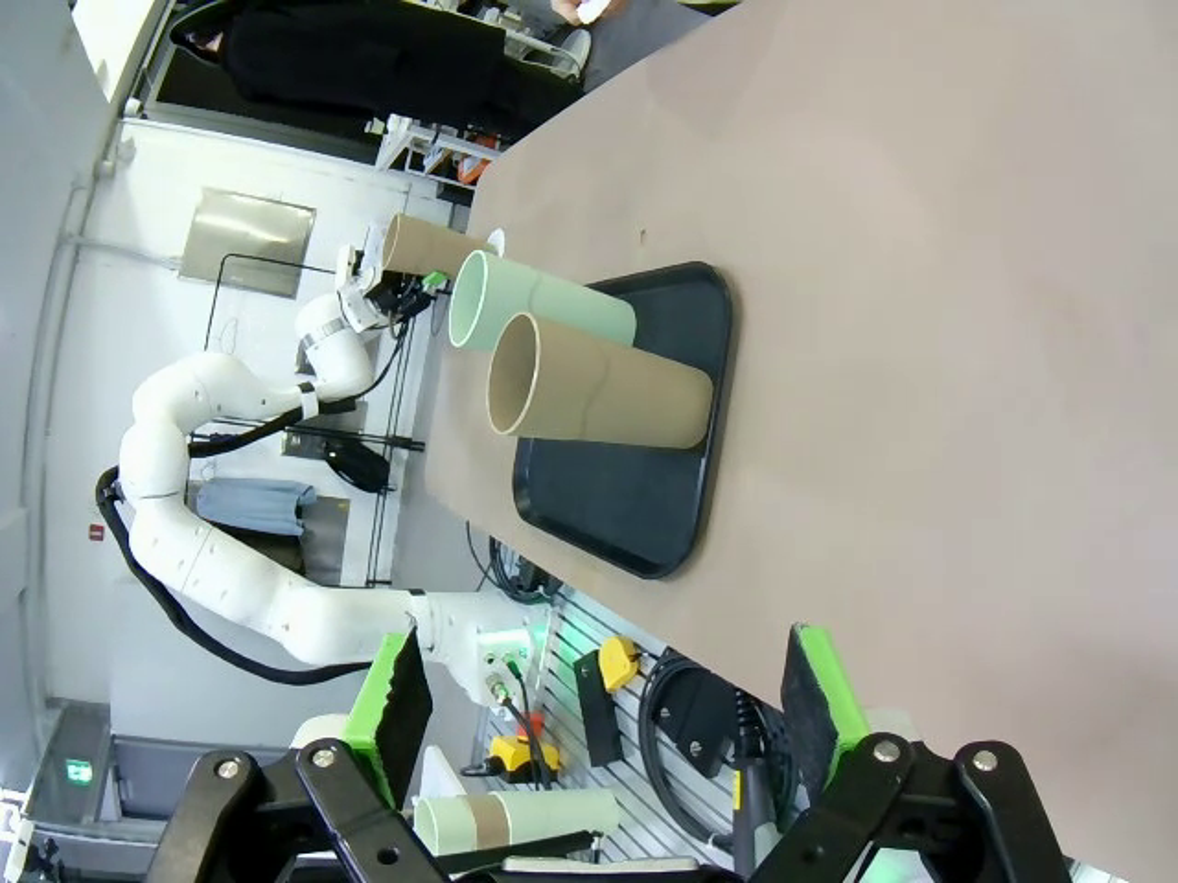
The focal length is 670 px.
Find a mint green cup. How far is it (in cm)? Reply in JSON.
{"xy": [497, 289], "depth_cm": 52.8}
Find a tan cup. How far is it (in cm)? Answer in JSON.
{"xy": [565, 385], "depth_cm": 42.7}
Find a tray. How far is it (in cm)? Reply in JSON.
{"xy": [619, 501], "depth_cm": 60.6}
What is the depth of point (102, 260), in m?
3.167
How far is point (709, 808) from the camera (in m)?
0.645
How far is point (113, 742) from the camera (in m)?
3.614
